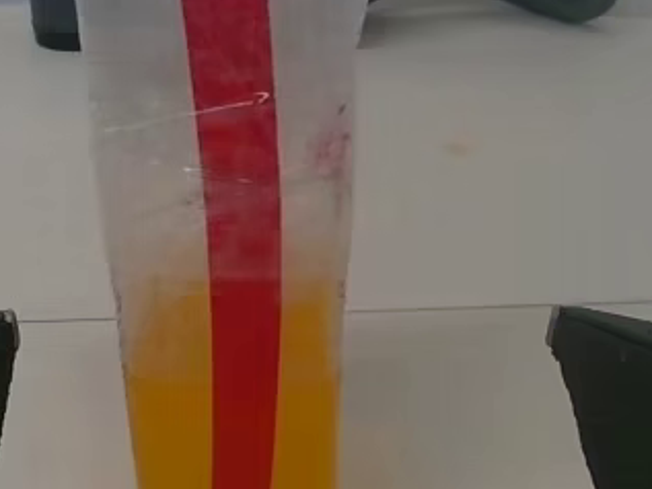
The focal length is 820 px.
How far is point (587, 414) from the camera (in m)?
0.10
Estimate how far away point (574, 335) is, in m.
0.10
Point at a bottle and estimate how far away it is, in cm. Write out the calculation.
Pixel: (223, 183)
Edges: (95, 178), (352, 178)
Span in the image = 352 − 95 = 257 px
Real span ≈ 4.1 cm
Depth = focal length × real span ÷ span in the image = 820 × 4.1 ÷ 257 = 13.1 cm
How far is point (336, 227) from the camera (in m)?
0.13
